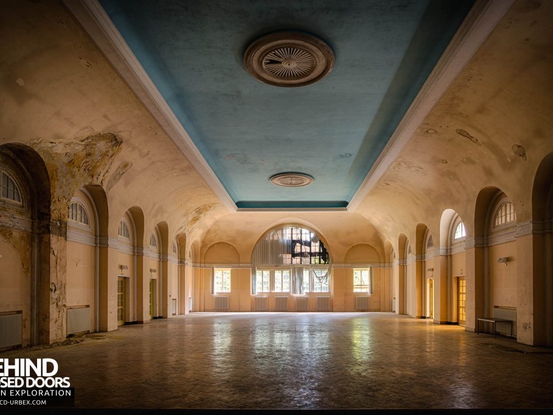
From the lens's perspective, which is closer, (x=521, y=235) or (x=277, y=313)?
(x=521, y=235)

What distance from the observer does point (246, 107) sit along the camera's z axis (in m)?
14.4

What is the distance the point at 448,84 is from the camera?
39.1ft

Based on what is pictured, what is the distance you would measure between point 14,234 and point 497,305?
50.9ft

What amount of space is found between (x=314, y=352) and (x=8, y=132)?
8.81 meters

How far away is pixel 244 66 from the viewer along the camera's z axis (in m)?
11.6

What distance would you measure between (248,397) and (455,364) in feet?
17.7

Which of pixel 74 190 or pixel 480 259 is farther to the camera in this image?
pixel 480 259

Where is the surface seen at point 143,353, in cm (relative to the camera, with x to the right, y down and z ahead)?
(-332, 363, 1275)

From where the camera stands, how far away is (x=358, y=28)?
10.0m

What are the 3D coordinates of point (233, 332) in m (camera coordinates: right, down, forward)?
(-1.56, 4.50, 18.41)

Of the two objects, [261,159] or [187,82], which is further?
[261,159]

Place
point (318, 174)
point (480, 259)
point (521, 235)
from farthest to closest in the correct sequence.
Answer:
1. point (318, 174)
2. point (480, 259)
3. point (521, 235)

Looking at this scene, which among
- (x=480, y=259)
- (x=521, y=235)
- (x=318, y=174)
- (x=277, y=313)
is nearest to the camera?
(x=521, y=235)

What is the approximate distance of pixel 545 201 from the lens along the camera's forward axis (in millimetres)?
14305

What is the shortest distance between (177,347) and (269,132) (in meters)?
7.37

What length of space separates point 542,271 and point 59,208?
13928mm

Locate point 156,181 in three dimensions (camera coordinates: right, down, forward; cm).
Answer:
(-483, -106, 2049)

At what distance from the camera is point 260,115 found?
15166 millimetres

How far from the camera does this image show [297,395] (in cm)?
782

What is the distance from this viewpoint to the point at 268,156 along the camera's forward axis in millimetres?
19876

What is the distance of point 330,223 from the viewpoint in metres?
34.2

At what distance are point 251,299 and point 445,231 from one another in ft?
57.4
